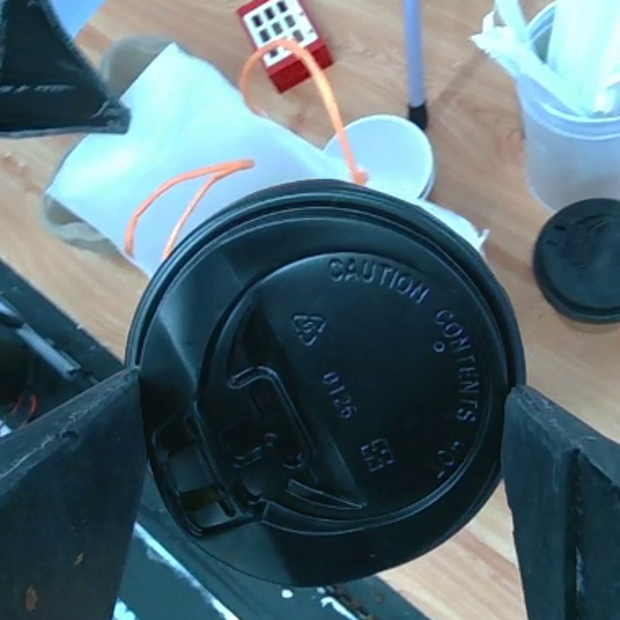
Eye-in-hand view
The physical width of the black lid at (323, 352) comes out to 76 millimetres.
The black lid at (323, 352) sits 138 millimetres from the camera.
